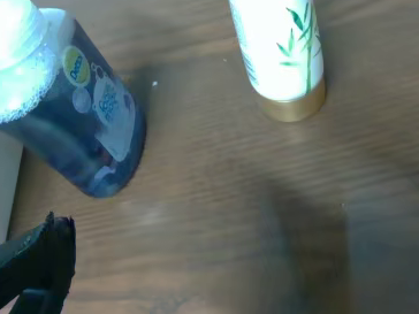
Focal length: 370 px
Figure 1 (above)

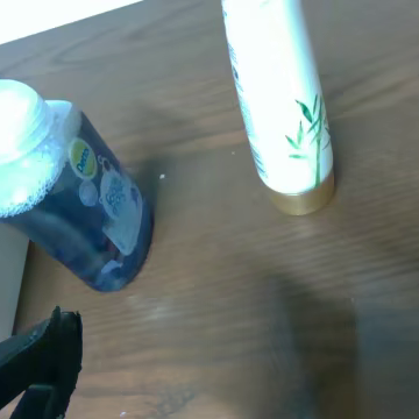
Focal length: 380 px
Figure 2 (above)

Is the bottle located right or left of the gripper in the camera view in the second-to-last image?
left
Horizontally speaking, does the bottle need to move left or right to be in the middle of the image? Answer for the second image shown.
left
